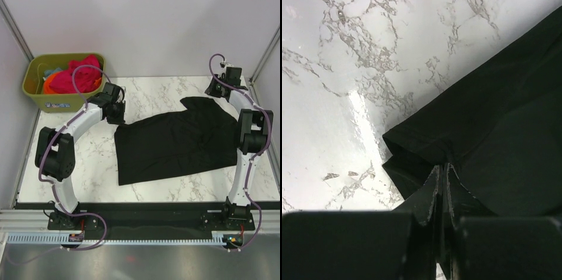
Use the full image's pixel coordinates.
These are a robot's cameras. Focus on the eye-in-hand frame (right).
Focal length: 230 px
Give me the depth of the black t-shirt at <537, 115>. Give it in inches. Around 9.0 inches
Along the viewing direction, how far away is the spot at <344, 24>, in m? Around 0.190 metres
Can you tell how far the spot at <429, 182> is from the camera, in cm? Around 11.1 centimetres
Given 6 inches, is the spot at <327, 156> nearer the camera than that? No
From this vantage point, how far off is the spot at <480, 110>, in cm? Around 21.1 centimetres
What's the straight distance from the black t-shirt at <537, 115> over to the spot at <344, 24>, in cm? Around 19.6 centimetres
